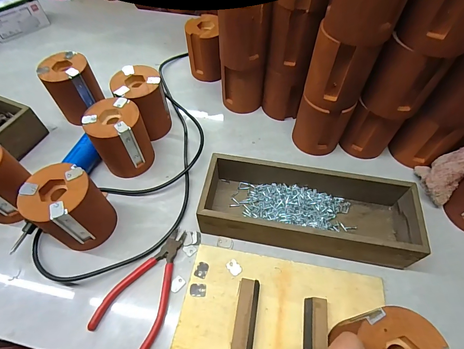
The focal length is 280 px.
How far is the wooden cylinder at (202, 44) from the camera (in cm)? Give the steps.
Endpoints: (200, 15), (204, 81)
Actual size ~ 13.2 cm
Size in pixels = sqrt((204 - 200)**2 + (81 - 15)**2) = 66 px
Depth = focal length * actual size / size in pixels = 280 * 13.2 / 66 = 56.0 cm
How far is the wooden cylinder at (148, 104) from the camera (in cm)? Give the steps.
Endpoints: (117, 71), (168, 131)
Actual size ~ 13.3 cm
Size in pixels = sqrt((168 - 117)**2 + (131 - 71)**2) = 79 px
Depth = focal length * actual size / size in pixels = 280 * 13.3 / 79 = 47.1 cm
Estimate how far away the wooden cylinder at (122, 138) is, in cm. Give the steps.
Endpoints: (99, 101), (144, 172)
Actual size ~ 13.0 cm
Size in pixels = sqrt((144 - 99)**2 + (172 - 101)**2) = 84 px
Depth = focal length * actual size / size in pixels = 280 * 13.0 / 84 = 43.3 cm
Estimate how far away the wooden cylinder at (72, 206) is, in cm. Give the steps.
Endpoints: (28, 178), (111, 235)
Actual size ~ 13.0 cm
Size in pixels = sqrt((111 - 28)**2 + (235 - 178)**2) = 101 px
Depth = focal length * actual size / size in pixels = 280 * 13.0 / 101 = 36.0 cm
